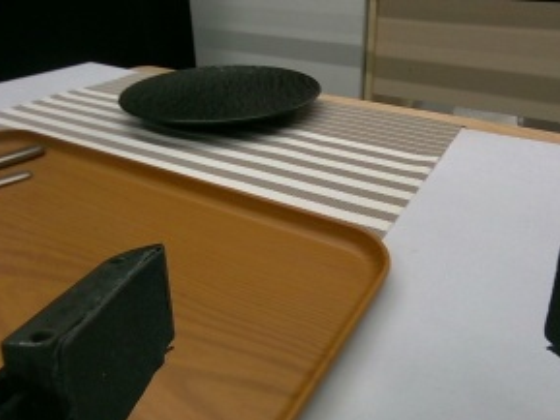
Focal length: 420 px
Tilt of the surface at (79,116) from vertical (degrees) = 89
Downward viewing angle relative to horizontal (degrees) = 31
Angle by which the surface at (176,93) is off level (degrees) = 12
